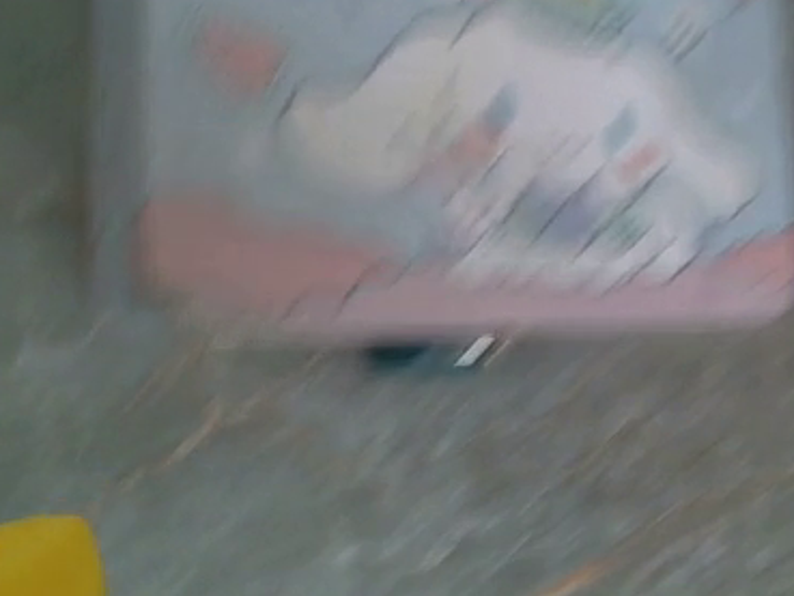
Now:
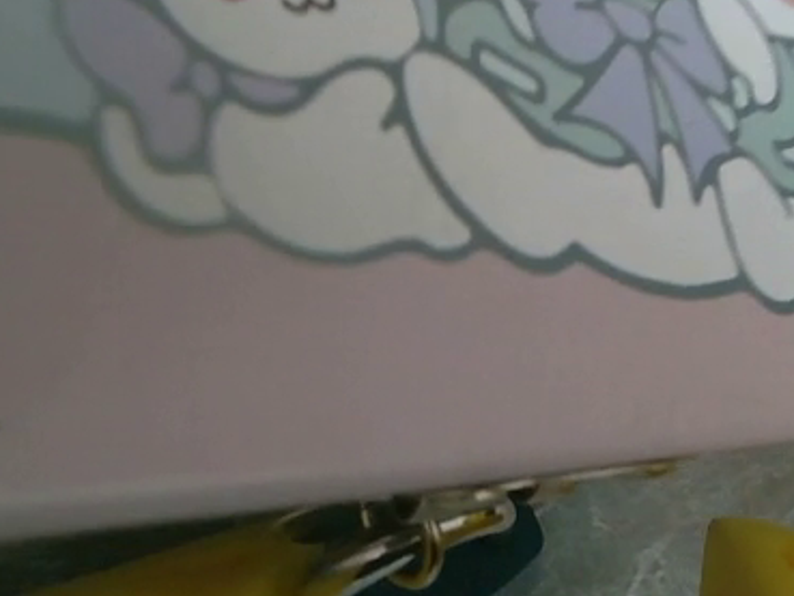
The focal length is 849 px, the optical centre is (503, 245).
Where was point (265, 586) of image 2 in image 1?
on the gripper
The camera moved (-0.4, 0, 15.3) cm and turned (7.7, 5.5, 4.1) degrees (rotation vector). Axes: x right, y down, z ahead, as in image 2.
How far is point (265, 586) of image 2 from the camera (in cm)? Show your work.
Same point in image 1: it moves with the camera, so can't triangulate
Depth ≈ 7.4 cm
